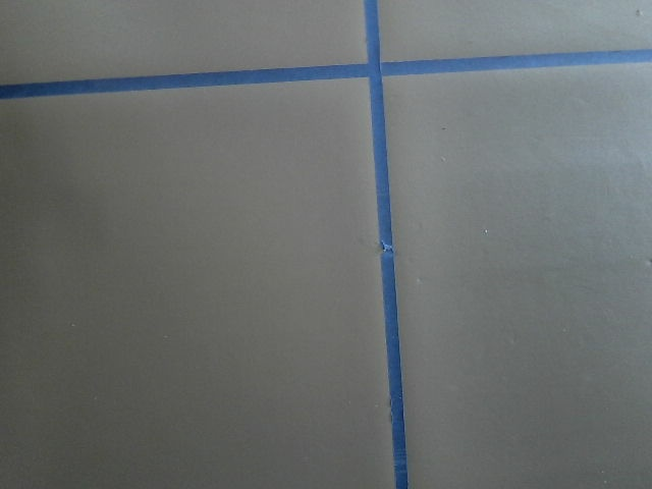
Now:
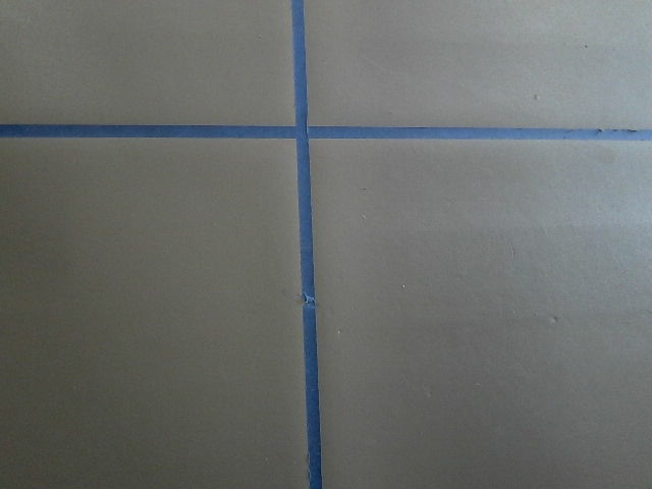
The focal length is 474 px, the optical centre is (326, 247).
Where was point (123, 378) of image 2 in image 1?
[210, 327]
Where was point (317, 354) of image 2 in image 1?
[396, 302]
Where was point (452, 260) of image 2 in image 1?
[539, 201]
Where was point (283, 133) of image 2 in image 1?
[355, 72]
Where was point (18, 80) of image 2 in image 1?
[84, 33]
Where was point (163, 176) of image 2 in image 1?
[234, 126]
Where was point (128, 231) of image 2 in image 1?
[204, 184]
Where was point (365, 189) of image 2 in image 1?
[444, 129]
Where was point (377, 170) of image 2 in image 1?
[457, 107]
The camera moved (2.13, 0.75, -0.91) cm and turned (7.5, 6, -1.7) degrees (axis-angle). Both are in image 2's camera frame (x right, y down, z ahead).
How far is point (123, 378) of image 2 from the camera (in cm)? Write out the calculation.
In image 1: (210, 327)
Lens distortion: small
With the camera's turn undone = (210, 327) rotated by (-7.5, -6, 1.7) degrees = (148, 392)
Parallax in x = 148 - 123 = 25 px
Pixels from centre = 148 - 326 = -178 px
Depth = (focal length * move right - pixels from centre * move ahead) / parallax = (474 * 2.13 - (-178) * (-0.91)) / 25 = (1009.62 - 161.98) / 25 = 847.64 / 25 = 33.9 cm
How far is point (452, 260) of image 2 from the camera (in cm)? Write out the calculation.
In image 1: (539, 201)
Lens distortion: small
With the camera's turn undone = (539, 201) rotated by (-7.5, -6, 1.7) degrees = (482, 269)
Parallax in x = 482 - 452 = 30 px
Pixels from centre = 482 - 326 = 156 px
Depth = (focal length * move right - pixels from centre * move ahead) / parallax = (474 * 2.13 - 156 * (-0.91)) / 30 = (1009.62 - (-141.96)) / 30 = 1151.58 / 30 = 38.4 cm
